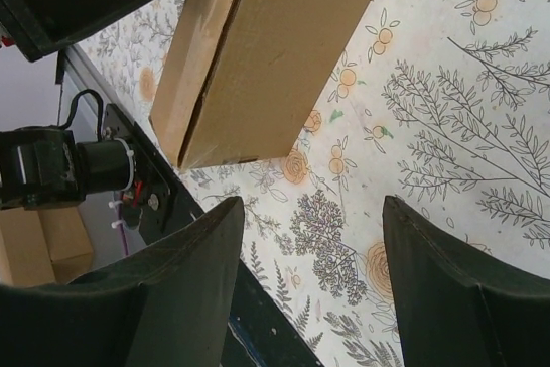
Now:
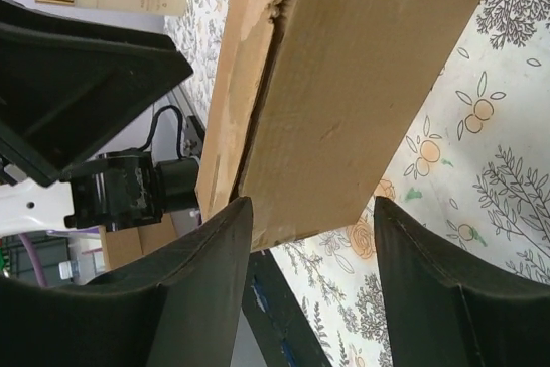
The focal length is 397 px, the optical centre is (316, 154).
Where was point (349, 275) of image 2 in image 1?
[283, 204]
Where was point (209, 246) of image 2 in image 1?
on the gripper
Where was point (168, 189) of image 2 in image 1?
[92, 167]
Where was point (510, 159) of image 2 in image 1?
[405, 68]
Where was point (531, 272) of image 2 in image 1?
[424, 147]
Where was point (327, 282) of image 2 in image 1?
[263, 218]
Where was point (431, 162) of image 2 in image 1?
[349, 85]
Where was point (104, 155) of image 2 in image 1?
[22, 130]
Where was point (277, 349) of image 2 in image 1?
hidden
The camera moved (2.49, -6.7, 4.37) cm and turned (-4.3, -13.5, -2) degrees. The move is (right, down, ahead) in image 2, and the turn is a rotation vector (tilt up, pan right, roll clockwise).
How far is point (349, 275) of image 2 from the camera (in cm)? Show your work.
Same point in image 1: (283, 204)
Lens distortion: small
With the camera's turn undone = (283, 204) rotated by (4.3, 13.5, 2) degrees = (376, 175)
Disparity in y = 175 − 275 = -100 px
Pixels from centre = 175 − 154 = 21 px
Depth = (focal length × move down − pixels from centre × move ahead) ÷ disparity = (397 × (-6.7) − 21 × 4.37) ÷ (-100) = (-2659.9 − 91.77) ÷ (-100) = -2751.67 ÷ (-100) = 27.5 cm
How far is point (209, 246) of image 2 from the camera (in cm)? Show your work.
Same point in image 1: it moves with the camera, so can't triangulate
Estimated depth ≈ 9.4 cm
